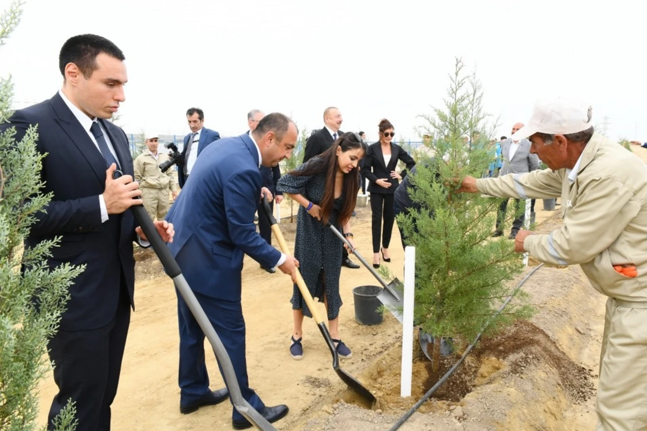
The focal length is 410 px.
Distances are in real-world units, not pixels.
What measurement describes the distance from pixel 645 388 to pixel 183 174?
630cm

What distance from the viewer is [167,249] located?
2.21m

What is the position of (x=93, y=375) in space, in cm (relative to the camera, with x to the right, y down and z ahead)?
(-124, 87, 223)

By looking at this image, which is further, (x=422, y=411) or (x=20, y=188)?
(x=422, y=411)

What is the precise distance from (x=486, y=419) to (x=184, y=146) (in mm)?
5704

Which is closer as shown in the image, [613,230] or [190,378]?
[613,230]

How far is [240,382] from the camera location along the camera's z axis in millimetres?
3092

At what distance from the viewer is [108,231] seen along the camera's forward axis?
222cm

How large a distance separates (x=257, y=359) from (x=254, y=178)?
2350mm

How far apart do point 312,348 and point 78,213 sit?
315 centimetres

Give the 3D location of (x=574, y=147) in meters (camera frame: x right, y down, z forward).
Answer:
(1.45, -0.39, 2.38)

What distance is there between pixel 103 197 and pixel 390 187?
5171 mm

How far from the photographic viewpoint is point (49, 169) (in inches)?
78.6

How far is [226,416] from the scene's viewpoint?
3365 mm

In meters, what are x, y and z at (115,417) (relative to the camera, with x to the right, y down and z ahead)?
(-1.71, 1.66, 3.38)

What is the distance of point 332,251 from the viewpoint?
13.3ft

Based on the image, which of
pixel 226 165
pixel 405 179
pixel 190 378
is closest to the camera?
pixel 226 165

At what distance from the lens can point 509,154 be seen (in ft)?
28.4

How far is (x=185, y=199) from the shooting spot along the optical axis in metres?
2.97

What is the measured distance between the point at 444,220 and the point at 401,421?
148 cm

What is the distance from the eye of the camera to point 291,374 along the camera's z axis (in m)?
4.03

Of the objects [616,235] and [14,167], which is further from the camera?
[616,235]

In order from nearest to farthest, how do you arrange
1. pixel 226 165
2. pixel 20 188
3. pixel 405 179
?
pixel 20 188 < pixel 226 165 < pixel 405 179
